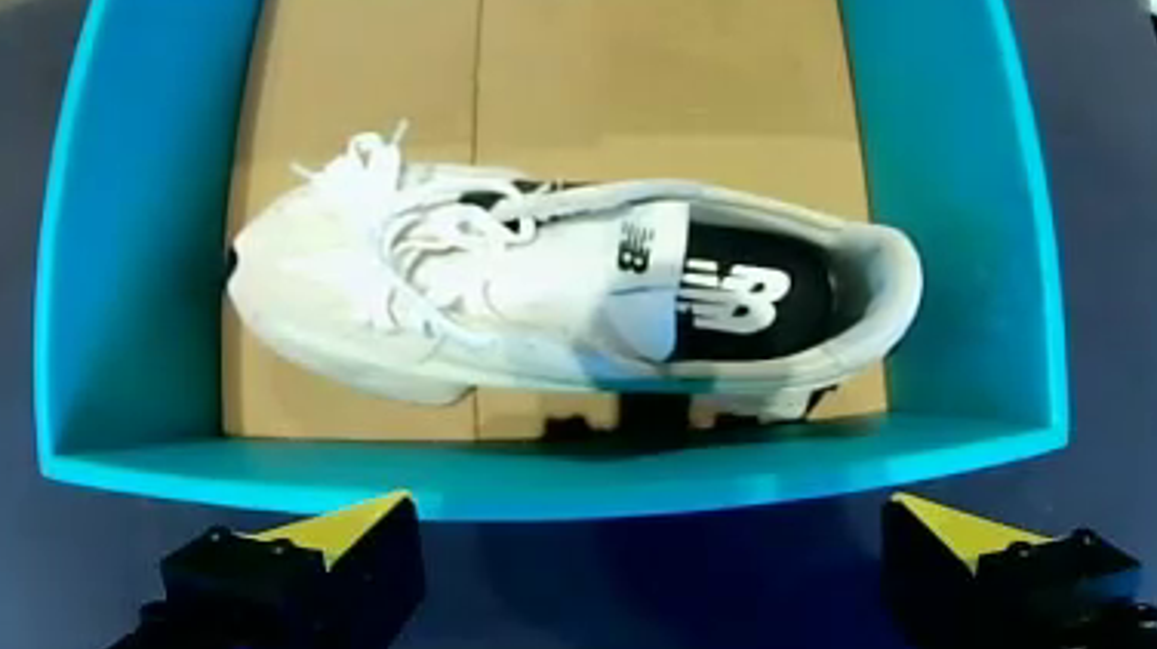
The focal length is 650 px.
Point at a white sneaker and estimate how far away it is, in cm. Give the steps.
Location: (429, 284)
Endpoints: (558, 389), (590, 185)
Apparent size = sqrt((590 - 558)**2 + (389 - 185)**2) = 206 px
Physical size ~ 7.1 cm
Distance from the camera = focal length * physical size / apparent size = 650 * 7.1 / 206 = 22.4 cm
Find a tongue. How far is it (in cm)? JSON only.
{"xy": [592, 281], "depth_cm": 21.0}
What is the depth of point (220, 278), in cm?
29.5
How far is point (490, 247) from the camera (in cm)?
22.4
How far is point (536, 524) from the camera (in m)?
0.299
